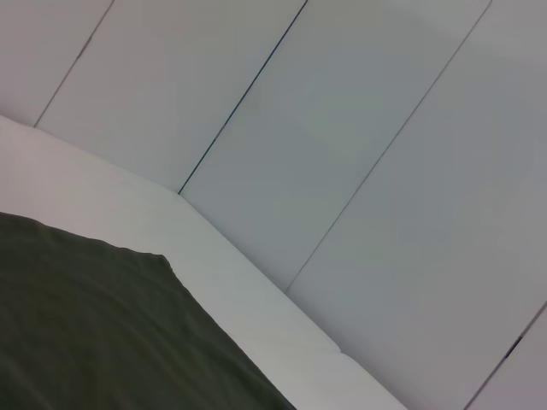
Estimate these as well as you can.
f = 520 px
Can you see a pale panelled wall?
yes
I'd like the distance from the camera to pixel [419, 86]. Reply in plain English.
The distance from the camera to pixel [419, 86] is 104.1 centimetres.
